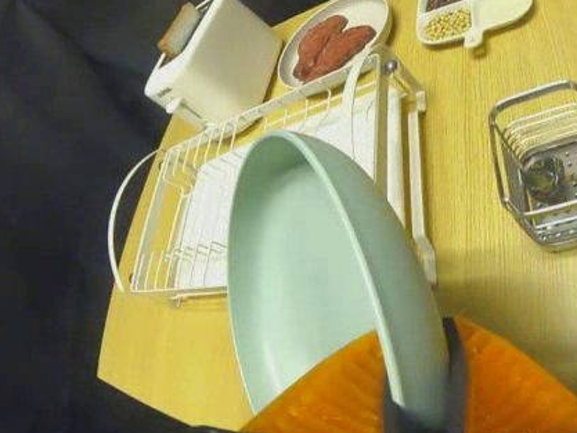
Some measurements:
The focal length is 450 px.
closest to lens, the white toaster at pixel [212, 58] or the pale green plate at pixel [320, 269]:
the pale green plate
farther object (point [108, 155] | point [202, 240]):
point [108, 155]
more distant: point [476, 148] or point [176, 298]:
point [176, 298]
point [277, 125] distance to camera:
64.3 centimetres
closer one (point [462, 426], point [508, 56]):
point [462, 426]
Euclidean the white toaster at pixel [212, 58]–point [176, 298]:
39.5 centimetres
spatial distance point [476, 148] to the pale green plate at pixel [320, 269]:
24.9 centimetres
